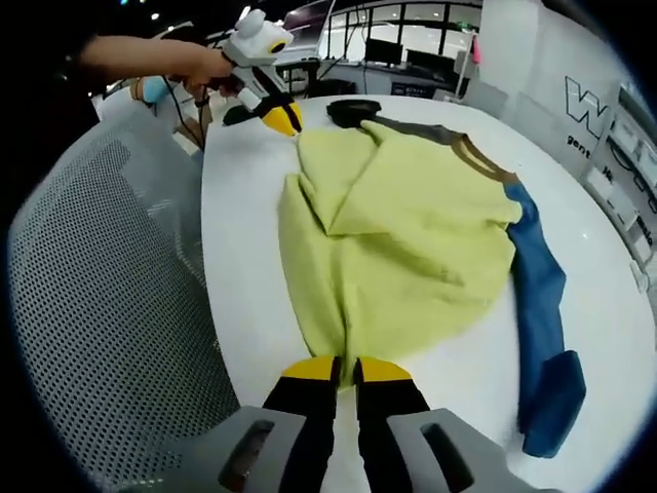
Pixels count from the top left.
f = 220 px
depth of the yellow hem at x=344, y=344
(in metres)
0.118 metres
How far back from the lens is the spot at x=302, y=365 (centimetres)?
9.4 centimetres
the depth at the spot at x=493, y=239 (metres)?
0.168 metres
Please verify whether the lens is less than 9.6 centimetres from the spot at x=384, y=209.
no
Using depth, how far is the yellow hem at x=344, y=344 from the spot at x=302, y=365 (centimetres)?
3.2 centimetres
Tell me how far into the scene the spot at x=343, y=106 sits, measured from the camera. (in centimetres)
32.9 centimetres
